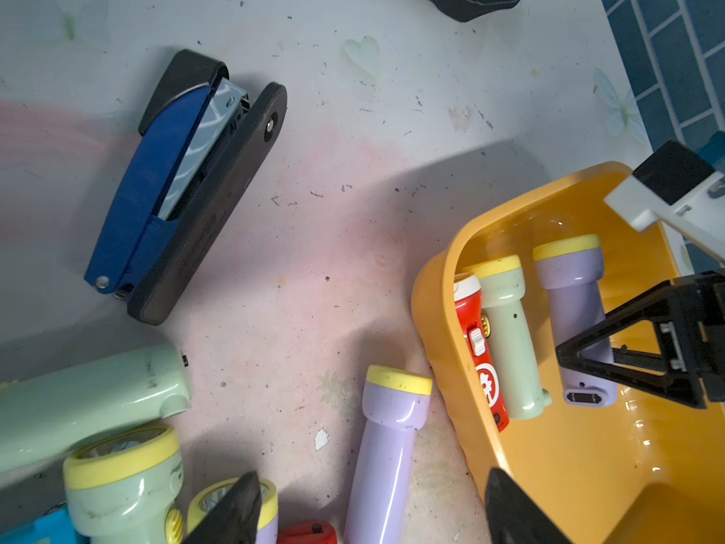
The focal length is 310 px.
Along the camera's viewing axis, the surface at (564,23) is 38.8cm out.
Measured from the camera, the surface at (438,429) is 24.5cm away.
The estimated depth of the surface at (160,98) from the camera is 19.2cm.
In the real scene, the surface at (564,23) and the surface at (315,191) are separated by 38.3cm, point to point.
Going straight from the surface at (197,57) to the surface at (53,440) covers 20.3cm.
From the camera's viewpoint, the farther of the surface at (53,440) and the surface at (315,191) is the surface at (315,191).
The z-distance from the camera to the surface at (485,327) is 23.9cm.
